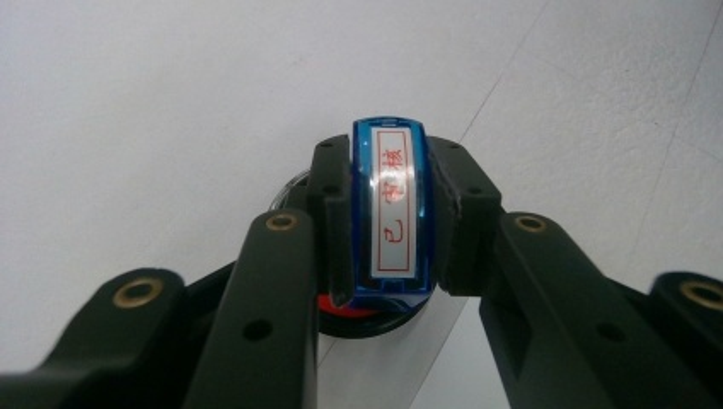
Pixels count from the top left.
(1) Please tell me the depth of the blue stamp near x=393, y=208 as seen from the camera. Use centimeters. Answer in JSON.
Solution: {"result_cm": 10}
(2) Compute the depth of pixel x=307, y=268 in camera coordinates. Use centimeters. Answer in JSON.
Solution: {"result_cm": 7}
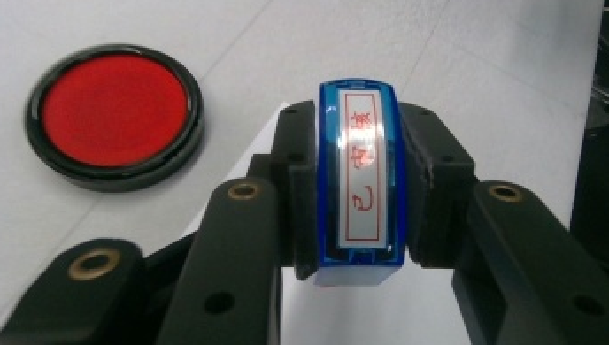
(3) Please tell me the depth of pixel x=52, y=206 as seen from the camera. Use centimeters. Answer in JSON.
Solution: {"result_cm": 16}
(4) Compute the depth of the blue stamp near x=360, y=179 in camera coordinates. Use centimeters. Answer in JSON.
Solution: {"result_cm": 10}
